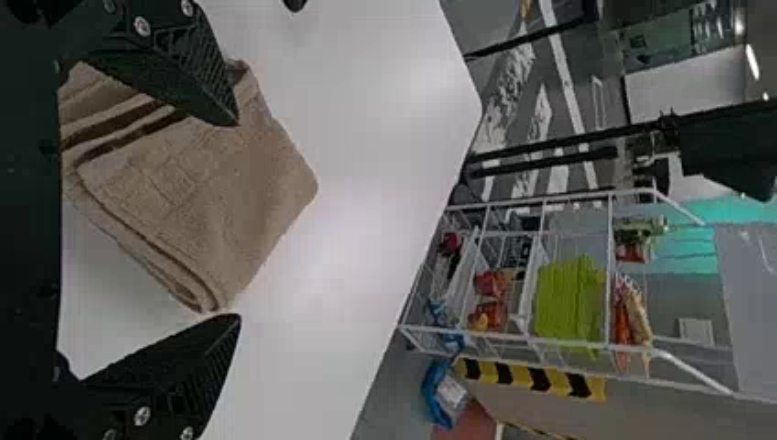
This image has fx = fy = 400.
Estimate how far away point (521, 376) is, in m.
2.115
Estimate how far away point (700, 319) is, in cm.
187.6
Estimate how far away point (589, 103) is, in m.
6.511
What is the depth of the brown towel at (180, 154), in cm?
31.7
